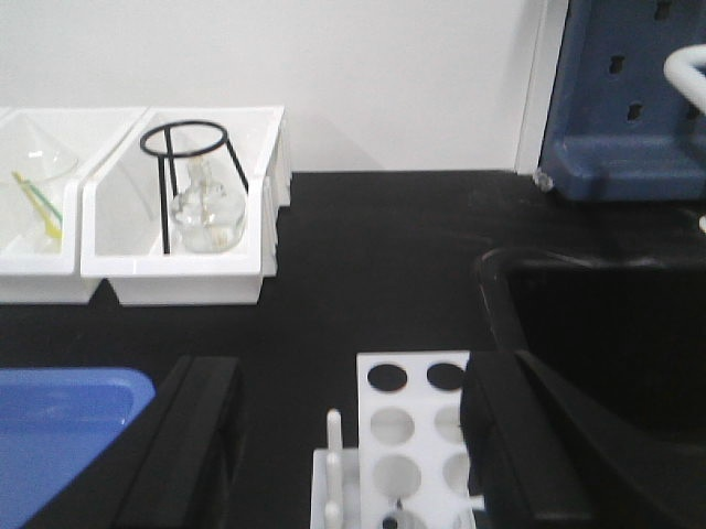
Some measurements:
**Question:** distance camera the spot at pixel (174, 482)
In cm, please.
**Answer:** 7.8 centimetres

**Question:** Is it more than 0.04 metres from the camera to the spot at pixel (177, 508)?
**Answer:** yes

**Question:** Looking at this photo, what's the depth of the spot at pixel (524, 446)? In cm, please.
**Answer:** 8.6 centimetres

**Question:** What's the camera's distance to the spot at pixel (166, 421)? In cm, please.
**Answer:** 9.2 centimetres

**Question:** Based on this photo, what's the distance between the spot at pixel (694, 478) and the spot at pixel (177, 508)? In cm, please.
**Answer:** 6.7 centimetres

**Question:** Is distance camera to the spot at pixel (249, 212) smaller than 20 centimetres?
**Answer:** no

